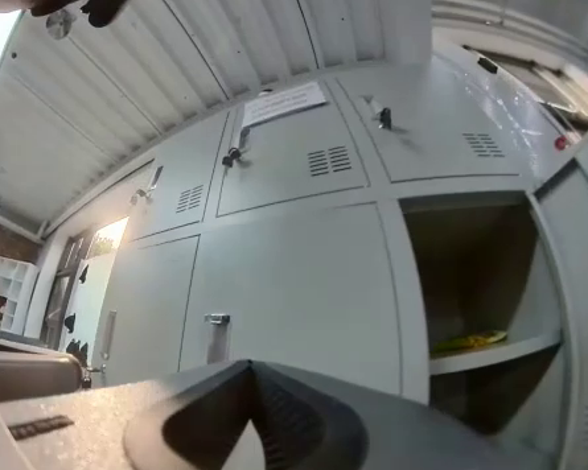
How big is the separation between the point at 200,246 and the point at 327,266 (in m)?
0.22

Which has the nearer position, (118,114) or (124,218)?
(118,114)

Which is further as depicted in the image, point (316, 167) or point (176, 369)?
point (316, 167)

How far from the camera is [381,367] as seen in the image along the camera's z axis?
0.18 metres

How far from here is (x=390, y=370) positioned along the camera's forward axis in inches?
6.99

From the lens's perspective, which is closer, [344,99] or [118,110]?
[344,99]

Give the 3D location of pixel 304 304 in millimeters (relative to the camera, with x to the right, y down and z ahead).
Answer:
(14, 84, 234)

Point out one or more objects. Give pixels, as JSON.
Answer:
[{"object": "open locker", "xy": [476, 299]}]

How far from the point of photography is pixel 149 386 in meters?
0.05

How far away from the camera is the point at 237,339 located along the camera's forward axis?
0.23 metres

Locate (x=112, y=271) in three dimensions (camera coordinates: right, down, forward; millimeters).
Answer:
(-444, 78, 363)

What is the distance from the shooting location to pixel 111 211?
1.91m

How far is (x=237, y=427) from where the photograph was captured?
0.07 metres

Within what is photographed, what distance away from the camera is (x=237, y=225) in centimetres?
32.2

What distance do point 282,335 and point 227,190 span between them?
283mm

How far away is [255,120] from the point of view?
0.47m

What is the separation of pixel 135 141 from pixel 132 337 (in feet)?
7.03

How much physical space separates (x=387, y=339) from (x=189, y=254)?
324 mm
